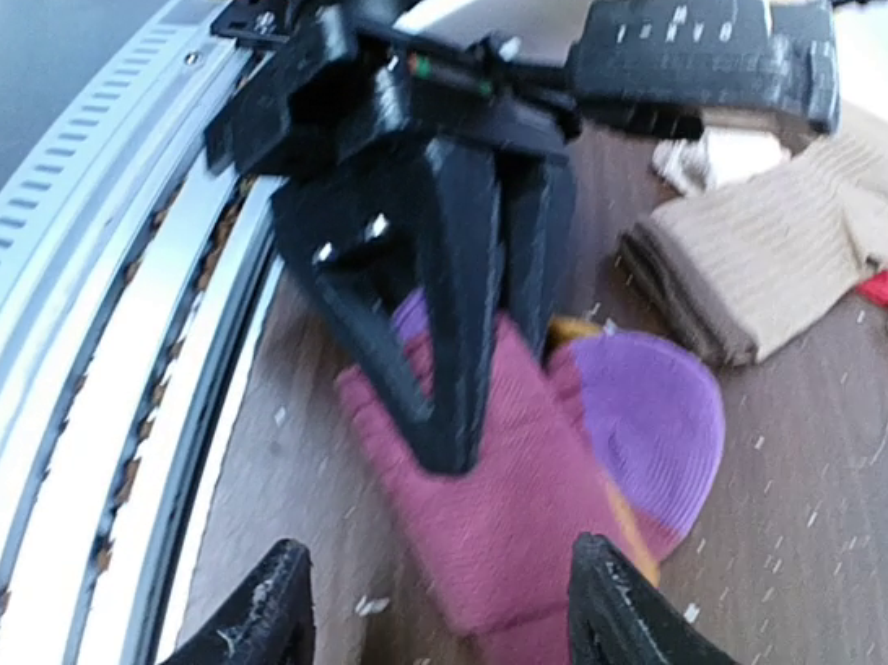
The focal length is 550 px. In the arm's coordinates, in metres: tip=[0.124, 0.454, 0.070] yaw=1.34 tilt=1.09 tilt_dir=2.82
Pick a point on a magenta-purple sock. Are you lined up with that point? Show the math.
Magenta-purple sock: pixel (641, 395)
Where the gripper would land if lowered straight down: (408, 594)
Gap right in the picture: about 0.069 m
Gap up in the picture: about 0.054 m
Picture right, in the arm's axes = (cos(yaw), sin(yaw)) = (cos(1.34), sin(1.34)) = (0.229, 0.973)
Picture up, in the arm's axes = (-sin(yaw), cos(yaw)) = (-0.973, 0.229)
Move = gap right * picture right + gap up * picture up = 0.069 * (0.229, 0.973) + 0.054 * (-0.973, 0.229) = (-0.037, 0.080) m
Goal = tip + move = (0.124, 0.454) + (-0.037, 0.080) = (0.087, 0.534) m
Length of the move = sqrt((-0.037)^2 + 0.080^2) = 0.088 m
Lined up (within 0.02 m)? 0.088 >= 0.02, so no
